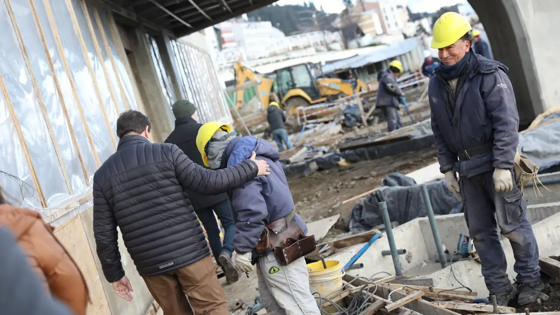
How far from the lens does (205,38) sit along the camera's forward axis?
54.6ft

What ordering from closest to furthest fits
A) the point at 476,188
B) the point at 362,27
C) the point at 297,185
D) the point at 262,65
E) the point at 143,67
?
the point at 476,188
the point at 143,67
the point at 297,185
the point at 262,65
the point at 362,27

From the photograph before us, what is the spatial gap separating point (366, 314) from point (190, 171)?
164 cm

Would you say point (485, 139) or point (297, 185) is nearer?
point (485, 139)

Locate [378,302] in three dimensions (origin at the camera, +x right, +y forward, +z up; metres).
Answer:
(0.73, 3.98, -1.07)

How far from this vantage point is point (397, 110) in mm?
13469

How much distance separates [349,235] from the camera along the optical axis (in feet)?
22.8

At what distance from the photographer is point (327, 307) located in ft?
14.4

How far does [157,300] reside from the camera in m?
3.90

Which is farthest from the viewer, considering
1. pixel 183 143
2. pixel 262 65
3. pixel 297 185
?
pixel 262 65

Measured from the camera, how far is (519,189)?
12.4 feet

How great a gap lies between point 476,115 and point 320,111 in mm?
21017

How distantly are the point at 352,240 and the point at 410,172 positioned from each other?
4.60 meters

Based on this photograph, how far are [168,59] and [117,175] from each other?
746 cm

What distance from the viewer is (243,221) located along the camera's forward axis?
350cm

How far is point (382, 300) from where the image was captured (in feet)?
13.0

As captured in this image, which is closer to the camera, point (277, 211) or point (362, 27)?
point (277, 211)

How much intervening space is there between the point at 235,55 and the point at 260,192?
4822 centimetres

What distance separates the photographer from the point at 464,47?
3.80 metres

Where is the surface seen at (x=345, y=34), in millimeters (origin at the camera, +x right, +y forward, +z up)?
(8112, 66562, 15247)

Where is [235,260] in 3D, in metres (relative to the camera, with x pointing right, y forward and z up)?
(-0.30, 3.64, -0.69)

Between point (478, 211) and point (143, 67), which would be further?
point (143, 67)

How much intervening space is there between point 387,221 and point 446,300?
3.57ft
